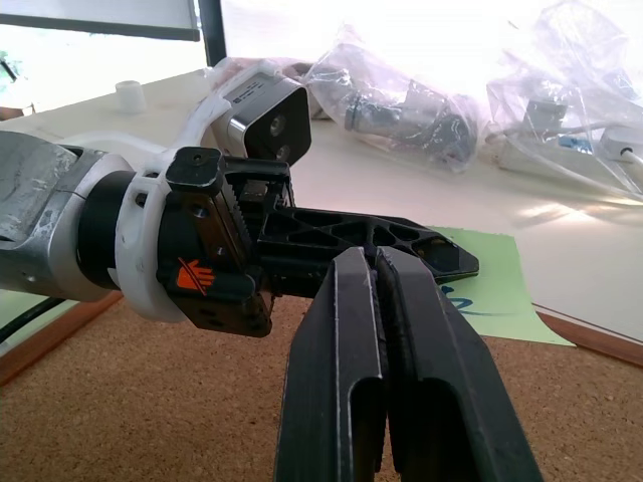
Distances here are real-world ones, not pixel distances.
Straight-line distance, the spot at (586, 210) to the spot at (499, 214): 0.092 m.
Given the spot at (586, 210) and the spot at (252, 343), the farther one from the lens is the spot at (586, 210).
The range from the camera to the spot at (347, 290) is 0.073 m.
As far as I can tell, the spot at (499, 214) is 0.375 m from the camera.
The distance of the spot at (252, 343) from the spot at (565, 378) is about 0.179 m.
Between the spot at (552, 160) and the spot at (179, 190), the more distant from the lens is the spot at (552, 160).
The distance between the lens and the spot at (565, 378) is 0.218 m.
